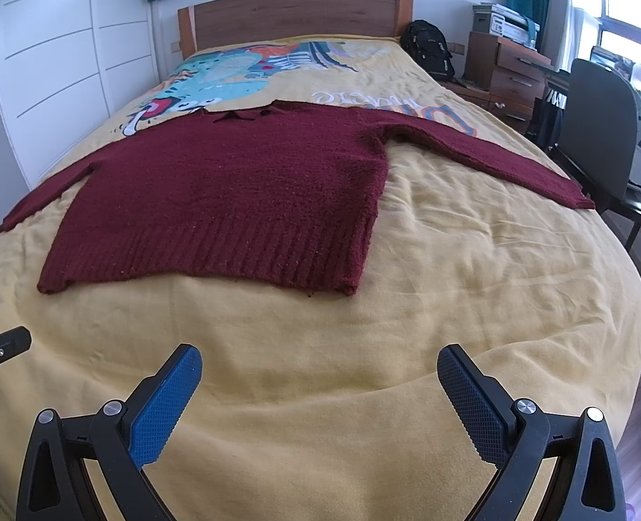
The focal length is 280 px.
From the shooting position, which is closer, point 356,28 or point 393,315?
point 393,315

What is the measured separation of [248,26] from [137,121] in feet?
4.392

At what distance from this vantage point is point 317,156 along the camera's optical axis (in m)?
0.362

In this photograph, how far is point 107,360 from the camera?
0.190 m

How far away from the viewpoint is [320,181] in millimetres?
318

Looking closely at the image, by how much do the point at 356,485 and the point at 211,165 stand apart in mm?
393

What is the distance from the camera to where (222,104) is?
598mm

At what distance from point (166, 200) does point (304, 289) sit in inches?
8.62

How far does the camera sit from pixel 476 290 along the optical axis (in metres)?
0.231

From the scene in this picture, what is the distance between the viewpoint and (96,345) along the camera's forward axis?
19.8 centimetres

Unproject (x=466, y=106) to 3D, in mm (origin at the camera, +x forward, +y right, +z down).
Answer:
(685, 445, -468)

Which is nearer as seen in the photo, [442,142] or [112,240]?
[112,240]

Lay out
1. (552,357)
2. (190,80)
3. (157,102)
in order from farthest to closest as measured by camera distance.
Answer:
(190,80) → (157,102) → (552,357)

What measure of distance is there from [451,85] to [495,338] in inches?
68.20

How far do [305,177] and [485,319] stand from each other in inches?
9.71

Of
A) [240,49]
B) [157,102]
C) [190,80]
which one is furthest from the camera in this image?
[240,49]

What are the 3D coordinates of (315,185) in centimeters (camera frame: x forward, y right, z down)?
(31.3, -0.6, -8.5)

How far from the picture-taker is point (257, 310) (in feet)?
0.725

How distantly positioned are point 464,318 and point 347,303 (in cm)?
10.1

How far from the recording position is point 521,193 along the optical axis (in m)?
0.333

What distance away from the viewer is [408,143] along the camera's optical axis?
403 millimetres

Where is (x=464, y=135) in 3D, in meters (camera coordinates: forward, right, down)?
(0.439, 0.265, -0.232)
